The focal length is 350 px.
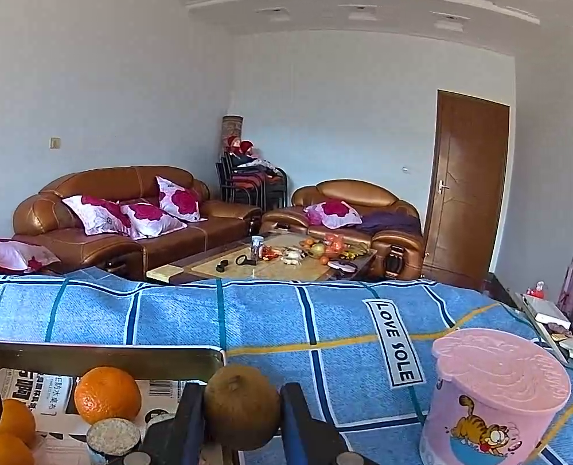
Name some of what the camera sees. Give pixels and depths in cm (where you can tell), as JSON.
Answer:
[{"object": "blue checked cloth", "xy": [349, 320], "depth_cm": 31.0}, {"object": "coffee table", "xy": [233, 269]}, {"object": "wooden door", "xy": [470, 183], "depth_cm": 375.7}, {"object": "pink tub", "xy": [492, 418], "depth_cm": 15.2}, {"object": "kiwi", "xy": [241, 415], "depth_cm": 9.5}]

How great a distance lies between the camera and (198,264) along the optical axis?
1614 millimetres

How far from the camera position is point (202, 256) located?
1773mm

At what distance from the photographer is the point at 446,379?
0.18 metres

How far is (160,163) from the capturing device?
11.220 feet

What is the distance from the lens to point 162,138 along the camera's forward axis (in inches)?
134.73

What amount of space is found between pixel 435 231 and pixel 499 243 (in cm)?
83.9

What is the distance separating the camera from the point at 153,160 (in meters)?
3.33

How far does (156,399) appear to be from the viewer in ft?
0.74

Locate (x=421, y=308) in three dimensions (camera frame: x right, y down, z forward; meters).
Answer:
(0.143, 0.074, 0.345)

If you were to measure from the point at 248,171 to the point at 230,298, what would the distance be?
367.5 centimetres

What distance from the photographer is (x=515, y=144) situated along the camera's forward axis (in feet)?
11.35

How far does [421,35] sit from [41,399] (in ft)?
15.43

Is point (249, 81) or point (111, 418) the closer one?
point (111, 418)

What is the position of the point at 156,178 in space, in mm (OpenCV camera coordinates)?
(-1148, -520, 3028)

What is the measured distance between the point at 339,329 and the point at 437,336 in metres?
0.11

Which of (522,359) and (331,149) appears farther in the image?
(331,149)
